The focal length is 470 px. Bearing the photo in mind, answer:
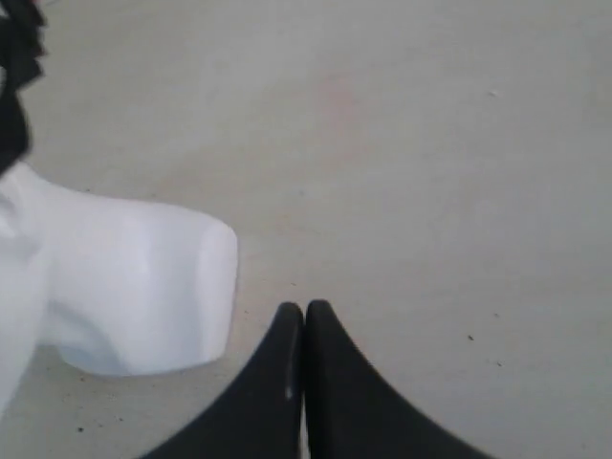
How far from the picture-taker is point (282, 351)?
9.0 cm

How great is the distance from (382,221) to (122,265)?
0.207 meters

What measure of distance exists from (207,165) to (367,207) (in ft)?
0.586

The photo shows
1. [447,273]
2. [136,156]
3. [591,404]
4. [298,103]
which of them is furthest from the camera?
[136,156]

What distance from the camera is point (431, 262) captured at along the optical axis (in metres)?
0.371

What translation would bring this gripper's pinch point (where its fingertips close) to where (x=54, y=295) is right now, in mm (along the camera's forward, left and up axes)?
(174, 154, -20)

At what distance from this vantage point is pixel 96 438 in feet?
1.418

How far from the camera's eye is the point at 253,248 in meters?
0.435

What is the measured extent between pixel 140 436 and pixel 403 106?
1.223 ft

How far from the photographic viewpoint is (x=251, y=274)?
42.7 cm

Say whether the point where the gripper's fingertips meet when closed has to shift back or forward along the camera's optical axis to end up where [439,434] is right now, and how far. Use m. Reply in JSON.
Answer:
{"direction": "back", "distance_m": 0.056}

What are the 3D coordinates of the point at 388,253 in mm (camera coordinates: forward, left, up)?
(386, -69, -35)

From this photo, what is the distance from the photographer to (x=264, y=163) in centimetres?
46.1

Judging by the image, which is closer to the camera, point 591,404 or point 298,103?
point 591,404

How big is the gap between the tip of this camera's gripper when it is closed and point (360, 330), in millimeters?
266

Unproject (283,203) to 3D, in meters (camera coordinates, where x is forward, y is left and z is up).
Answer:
(0.438, 0.020, 0.008)

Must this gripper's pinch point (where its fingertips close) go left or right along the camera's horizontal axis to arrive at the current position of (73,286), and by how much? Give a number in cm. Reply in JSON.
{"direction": "left", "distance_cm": 14.7}

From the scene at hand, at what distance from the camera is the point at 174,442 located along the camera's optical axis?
2.46 inches

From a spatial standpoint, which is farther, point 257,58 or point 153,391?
point 257,58

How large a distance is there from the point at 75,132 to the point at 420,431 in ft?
1.974

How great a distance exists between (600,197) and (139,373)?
14.46 inches

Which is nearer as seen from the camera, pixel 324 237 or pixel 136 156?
pixel 324 237

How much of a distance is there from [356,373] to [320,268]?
0.322 metres

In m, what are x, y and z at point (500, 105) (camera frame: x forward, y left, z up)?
(0.391, -0.161, 0.088)

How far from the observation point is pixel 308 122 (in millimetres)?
456

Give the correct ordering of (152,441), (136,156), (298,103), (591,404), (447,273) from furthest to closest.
(136,156) → (298,103) → (152,441) → (447,273) → (591,404)

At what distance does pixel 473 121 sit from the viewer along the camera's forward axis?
0.395m
